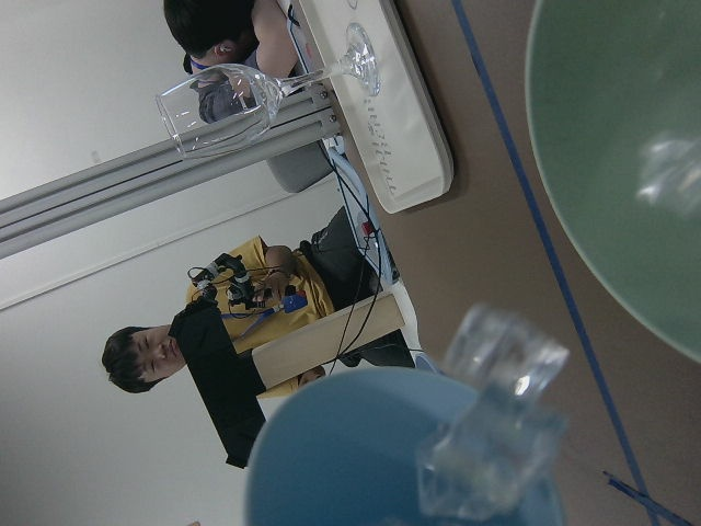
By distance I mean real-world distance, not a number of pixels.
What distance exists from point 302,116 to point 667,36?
1.736 ft

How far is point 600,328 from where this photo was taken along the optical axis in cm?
30.2

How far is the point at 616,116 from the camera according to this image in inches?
7.24

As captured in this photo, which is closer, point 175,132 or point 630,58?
point 630,58

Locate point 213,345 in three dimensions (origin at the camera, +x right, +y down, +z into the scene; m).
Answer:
(-0.339, 0.196, 1.253)

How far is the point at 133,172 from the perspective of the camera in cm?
63.6

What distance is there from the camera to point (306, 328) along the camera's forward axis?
1.331 meters

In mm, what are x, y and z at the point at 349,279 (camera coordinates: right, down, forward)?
(-4, 45, 1627)

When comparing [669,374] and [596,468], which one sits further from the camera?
[596,468]

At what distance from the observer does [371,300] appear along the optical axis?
134.6 centimetres

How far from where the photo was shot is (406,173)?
509 millimetres

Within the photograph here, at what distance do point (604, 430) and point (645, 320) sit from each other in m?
0.214

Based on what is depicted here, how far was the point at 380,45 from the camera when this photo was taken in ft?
1.454

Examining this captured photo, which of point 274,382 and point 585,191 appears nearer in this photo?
point 585,191

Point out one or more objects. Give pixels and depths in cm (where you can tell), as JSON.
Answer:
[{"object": "cup", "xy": [351, 466]}, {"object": "bowl", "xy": [613, 132], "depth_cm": 18.5}]

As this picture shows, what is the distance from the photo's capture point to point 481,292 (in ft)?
1.494

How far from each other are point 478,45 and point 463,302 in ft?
0.889

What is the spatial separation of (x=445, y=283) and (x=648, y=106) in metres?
0.367
